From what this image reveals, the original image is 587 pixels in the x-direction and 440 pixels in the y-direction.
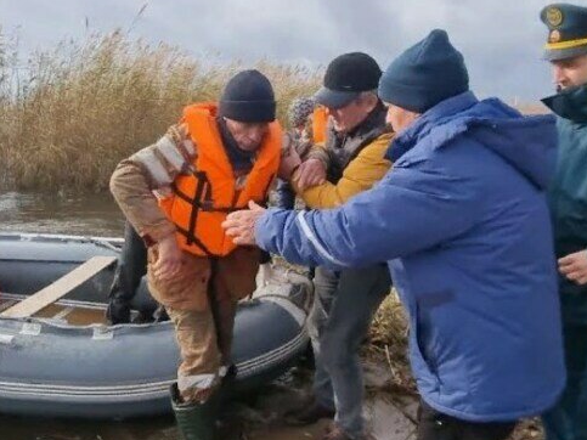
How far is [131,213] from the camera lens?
253 centimetres

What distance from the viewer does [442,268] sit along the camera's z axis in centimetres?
172

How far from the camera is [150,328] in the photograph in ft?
11.3

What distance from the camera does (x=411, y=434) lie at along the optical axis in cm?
326

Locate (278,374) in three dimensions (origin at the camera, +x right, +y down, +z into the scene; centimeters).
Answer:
(-8, 81, 360)

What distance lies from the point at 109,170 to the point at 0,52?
2.00 metres

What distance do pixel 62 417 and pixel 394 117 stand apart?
240 cm

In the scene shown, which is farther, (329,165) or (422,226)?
(329,165)

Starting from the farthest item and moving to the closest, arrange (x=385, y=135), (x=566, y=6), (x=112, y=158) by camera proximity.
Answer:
(x=112, y=158)
(x=385, y=135)
(x=566, y=6)

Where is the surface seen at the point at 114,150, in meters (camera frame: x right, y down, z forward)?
(-2.34, -0.92, 8.68)

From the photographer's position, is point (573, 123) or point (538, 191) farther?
point (573, 123)

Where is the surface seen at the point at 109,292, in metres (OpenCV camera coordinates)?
(-1.19, 0.47, 4.32)

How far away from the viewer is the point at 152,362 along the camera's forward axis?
3.27 m

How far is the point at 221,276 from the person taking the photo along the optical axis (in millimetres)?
2791

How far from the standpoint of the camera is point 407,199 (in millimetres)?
1652

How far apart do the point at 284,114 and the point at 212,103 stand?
800cm

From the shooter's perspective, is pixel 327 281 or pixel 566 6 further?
pixel 327 281

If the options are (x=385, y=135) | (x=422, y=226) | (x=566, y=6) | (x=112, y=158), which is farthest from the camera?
(x=112, y=158)

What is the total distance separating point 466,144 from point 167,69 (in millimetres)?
7696

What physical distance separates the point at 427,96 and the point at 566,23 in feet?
2.24

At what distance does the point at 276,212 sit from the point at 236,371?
57.7 inches

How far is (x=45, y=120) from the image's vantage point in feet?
27.4

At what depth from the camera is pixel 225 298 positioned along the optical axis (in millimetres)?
2862
